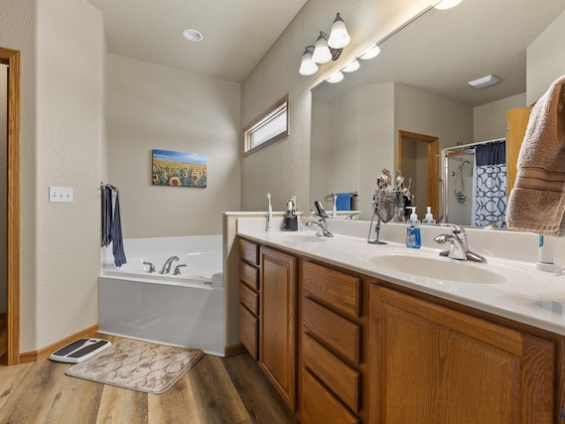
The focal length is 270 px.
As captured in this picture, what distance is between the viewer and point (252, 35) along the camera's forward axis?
256 cm

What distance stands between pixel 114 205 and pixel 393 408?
2600 millimetres

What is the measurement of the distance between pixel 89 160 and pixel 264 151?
5.06ft

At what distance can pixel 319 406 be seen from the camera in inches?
40.0

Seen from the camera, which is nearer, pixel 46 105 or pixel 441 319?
pixel 441 319

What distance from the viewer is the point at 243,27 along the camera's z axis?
2.46 m

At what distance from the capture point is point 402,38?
1415mm

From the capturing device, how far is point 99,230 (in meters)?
2.26

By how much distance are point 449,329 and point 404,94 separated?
1.24 metres

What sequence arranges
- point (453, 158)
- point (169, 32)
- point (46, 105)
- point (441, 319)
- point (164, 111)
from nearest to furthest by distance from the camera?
1. point (441, 319)
2. point (453, 158)
3. point (46, 105)
4. point (169, 32)
5. point (164, 111)

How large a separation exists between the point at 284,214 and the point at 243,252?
1.49 ft

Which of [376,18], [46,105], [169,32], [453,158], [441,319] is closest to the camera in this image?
[441,319]

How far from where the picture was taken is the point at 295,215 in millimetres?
2053

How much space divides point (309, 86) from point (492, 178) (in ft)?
4.88

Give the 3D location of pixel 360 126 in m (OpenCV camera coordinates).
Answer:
(0.48, -0.52, 1.66)

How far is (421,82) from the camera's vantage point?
1347 millimetres

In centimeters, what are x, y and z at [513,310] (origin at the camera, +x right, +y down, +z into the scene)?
(41, 18, 48)

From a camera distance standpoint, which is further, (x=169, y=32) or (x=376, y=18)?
(x=169, y=32)

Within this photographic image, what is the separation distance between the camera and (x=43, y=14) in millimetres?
1846

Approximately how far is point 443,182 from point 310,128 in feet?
3.67

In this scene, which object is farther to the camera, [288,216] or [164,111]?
[164,111]

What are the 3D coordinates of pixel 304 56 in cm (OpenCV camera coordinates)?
(17, -117, 205)

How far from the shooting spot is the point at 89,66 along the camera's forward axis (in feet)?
7.29
